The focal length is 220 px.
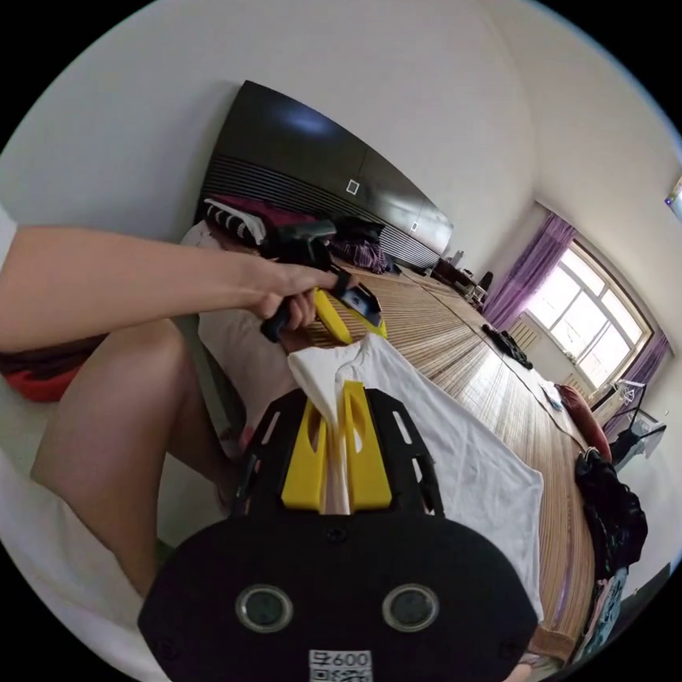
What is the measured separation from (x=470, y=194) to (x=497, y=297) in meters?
3.60

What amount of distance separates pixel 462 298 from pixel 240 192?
2942 mm

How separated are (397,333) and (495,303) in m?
6.15

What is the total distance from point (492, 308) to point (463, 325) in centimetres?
514.4

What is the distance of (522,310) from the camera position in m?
4.94

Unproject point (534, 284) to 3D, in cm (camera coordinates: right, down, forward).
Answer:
(517.6, -161.1, 460.9)

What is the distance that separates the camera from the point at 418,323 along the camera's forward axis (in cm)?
114.6

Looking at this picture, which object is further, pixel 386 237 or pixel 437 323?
pixel 386 237

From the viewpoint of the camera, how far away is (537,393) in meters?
1.41

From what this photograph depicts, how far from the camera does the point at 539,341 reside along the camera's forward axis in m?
4.78

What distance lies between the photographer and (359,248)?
1.44 m

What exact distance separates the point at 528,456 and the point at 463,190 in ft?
11.76

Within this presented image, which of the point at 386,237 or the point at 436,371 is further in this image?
the point at 386,237

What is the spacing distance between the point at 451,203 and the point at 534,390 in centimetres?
276.9

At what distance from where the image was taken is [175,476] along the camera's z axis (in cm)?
80.0

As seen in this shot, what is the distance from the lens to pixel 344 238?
4.990 ft

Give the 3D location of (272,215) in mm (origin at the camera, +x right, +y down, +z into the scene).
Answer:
(-327, -611, 972)

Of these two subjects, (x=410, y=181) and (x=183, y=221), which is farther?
(x=410, y=181)

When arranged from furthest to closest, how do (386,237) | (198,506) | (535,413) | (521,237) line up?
(521,237) > (386,237) > (535,413) > (198,506)

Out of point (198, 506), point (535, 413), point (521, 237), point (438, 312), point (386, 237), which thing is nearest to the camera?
point (198, 506)

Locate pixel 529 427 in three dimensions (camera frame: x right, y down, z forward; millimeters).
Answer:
(1011, 438, 883)

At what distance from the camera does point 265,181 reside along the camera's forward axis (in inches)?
51.27

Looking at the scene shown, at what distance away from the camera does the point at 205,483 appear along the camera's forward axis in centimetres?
84.8
